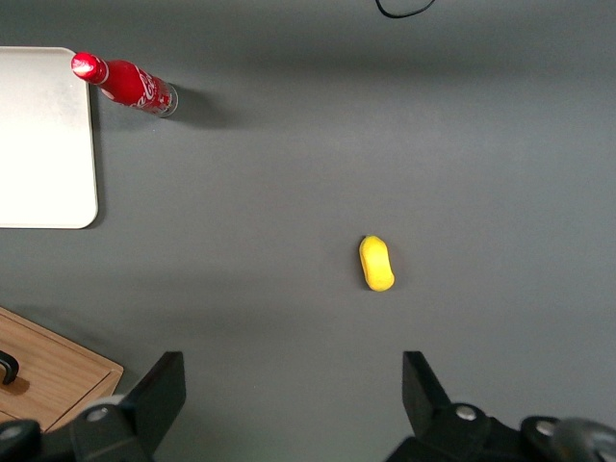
### distance from camera to the bottle seen at (125,84), in cm? Tell me briefly.
Looks like 42.1 cm.

### How far are the fingers' ends from the red cap seen at (89,67), in cm? Answer in a sentence.
The gap is 38.0 cm.

### Before approaching the bottle seen at (125,84), how far must I move horizontally and vertically to be lined up, in cm? Reply in plain English.
20.6 cm to the left and 18.6 cm up in the tool frame.

